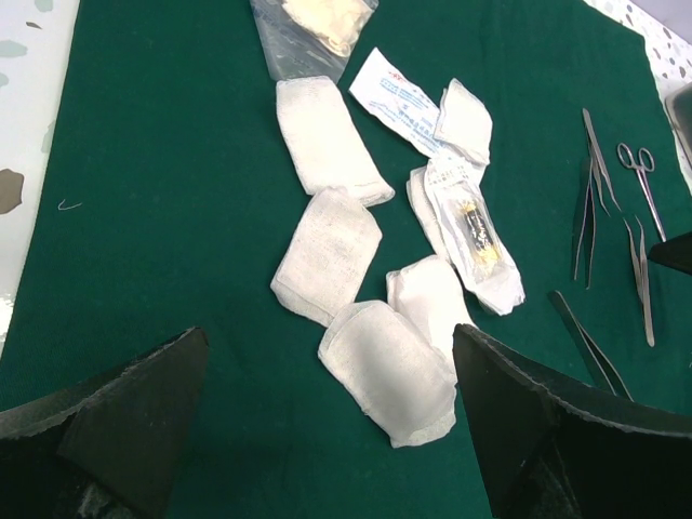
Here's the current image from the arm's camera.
### Please report the distance between the lens and the surface at (655, 160). In cm, please. A rough figure will do. Reply in plain English.
Around 47 centimeters.

### Pick the farther one: the surface at (211, 288) or the surface at (594, 415). Reply in plain English.
The surface at (211, 288), I'd say.

### I want to know how far the surface at (70, 324) is from the camera. In cm, please. A rough figure will do. Reply in plain English.
Estimated at 17 centimeters.

### Estimate how far from the lens the surface at (546, 229) is. In cm, please. A rough figure will do. Reply in plain English.
About 34 centimeters.

### What distance separates the surface at (599, 435) from the camera in cm? A rough figure will do. Reply in plain English.
Looks like 6 centimeters.

### Depth of the surface at (309, 212) from the viewer in cm? A rough figure will do. Reply in plain English.
23 centimeters.

### Distance from the surface at (70, 324) to the surface at (211, 288) in cm? A rough figure will do. Reply in plain English.
The distance is about 6 centimeters.

